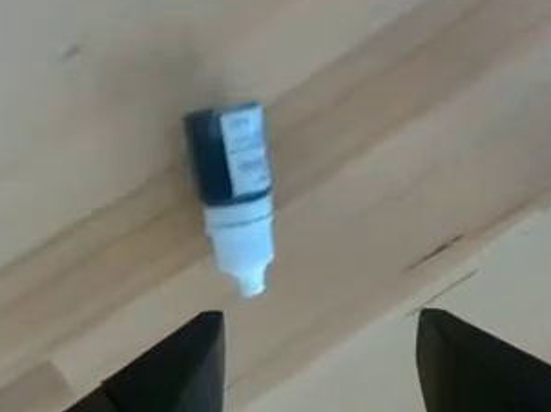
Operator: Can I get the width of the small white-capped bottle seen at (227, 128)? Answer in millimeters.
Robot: Around 16 millimeters
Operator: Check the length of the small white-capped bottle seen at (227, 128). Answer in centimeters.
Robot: Around 4.8 centimeters
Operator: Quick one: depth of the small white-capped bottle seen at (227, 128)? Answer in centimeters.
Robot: Around 13.9 centimeters
